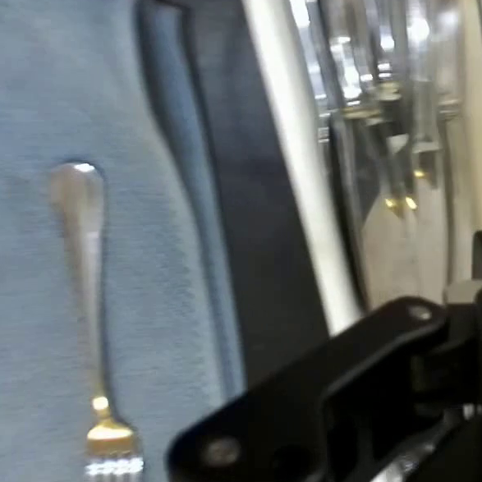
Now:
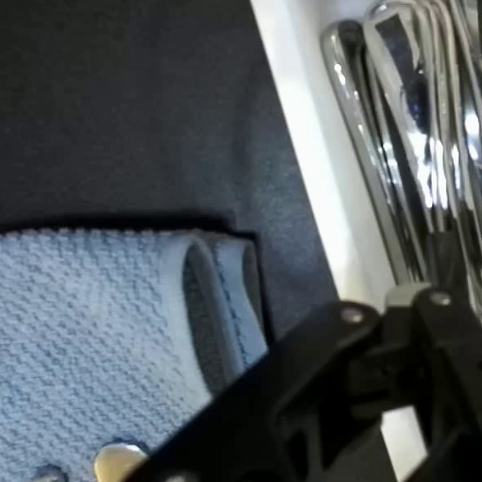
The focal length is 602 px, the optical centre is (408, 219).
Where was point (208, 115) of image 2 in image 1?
out of view
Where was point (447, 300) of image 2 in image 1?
on the gripper
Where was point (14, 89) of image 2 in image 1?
out of view
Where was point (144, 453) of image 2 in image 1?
[93, 171]
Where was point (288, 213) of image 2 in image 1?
out of view
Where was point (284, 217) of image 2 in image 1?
out of view
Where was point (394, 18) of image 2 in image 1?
out of view
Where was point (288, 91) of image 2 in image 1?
out of view
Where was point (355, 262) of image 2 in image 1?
[269, 14]
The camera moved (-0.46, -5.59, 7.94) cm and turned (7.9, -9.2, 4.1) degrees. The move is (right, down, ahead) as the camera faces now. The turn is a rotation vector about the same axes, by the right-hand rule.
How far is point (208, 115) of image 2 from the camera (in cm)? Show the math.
Match in image 1: out of view, so can't triangulate
Depth by eye ≈ 20.5 cm
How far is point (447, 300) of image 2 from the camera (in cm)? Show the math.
Match in image 1: it moves with the camera, so can't triangulate
Depth by eye ≈ 12.6 cm
